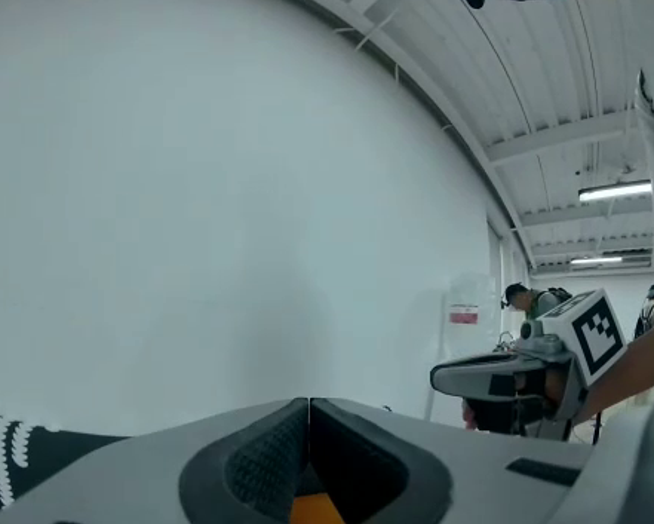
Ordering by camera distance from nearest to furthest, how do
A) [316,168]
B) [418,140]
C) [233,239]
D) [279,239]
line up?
[233,239] → [279,239] → [316,168] → [418,140]

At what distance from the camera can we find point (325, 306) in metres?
0.77

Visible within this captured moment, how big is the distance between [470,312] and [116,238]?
1.51m

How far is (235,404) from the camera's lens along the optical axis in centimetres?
52.5

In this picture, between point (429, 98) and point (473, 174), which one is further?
point (473, 174)

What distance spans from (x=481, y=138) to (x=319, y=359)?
277.7 centimetres

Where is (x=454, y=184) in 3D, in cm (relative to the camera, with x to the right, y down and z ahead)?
(109.1, -67.2, 177.3)

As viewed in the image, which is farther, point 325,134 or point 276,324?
point 325,134

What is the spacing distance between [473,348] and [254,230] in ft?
4.03

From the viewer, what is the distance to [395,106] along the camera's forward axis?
1.37m

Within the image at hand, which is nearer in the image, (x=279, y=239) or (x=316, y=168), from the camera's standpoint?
(x=279, y=239)

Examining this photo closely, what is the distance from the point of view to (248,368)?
573 mm

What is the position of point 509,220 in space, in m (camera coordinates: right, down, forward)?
(3.157, -0.774, 3.339)

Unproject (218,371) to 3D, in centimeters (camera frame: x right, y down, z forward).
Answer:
(-29.2, 29.6, 52.1)

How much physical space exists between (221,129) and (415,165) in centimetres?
117.8

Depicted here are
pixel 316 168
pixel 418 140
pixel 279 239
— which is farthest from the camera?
pixel 418 140

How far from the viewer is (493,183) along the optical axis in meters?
2.45

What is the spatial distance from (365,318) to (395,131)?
1.14m

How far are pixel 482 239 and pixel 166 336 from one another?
2.61m

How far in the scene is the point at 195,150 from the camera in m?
0.57

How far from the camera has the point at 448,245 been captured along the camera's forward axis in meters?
1.49

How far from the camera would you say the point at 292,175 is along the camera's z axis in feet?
2.54

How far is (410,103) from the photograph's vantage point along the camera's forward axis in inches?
61.09
